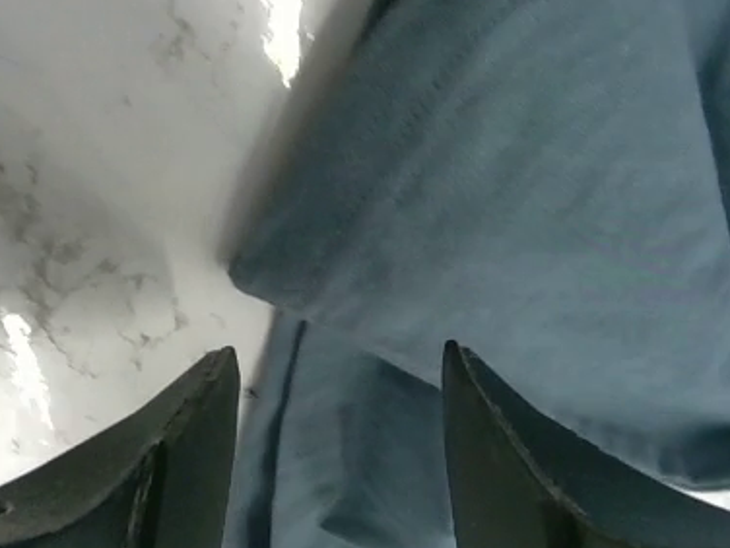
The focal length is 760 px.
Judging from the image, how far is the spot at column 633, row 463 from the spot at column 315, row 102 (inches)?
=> About 5.4 in.
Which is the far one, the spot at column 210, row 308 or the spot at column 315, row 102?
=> The spot at column 210, row 308.
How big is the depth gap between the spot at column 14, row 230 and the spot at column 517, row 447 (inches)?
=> About 1.6 in.
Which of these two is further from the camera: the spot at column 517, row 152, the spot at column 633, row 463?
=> The spot at column 633, row 463.
